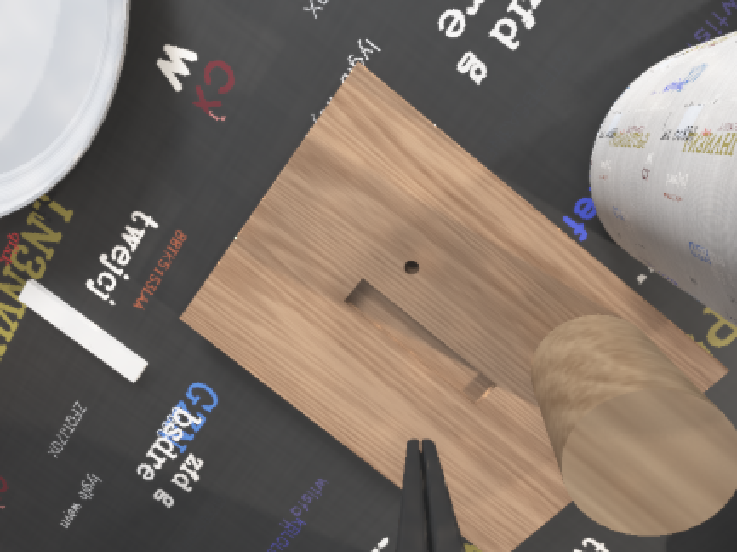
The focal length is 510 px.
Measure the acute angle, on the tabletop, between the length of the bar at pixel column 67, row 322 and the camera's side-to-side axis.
37 degrees

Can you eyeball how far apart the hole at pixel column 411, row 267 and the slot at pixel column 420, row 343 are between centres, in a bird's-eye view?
1 in

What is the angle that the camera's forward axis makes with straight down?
18 degrees

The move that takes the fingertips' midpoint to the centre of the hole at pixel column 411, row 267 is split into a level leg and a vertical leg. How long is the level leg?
1 in

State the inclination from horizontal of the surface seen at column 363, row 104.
0 degrees

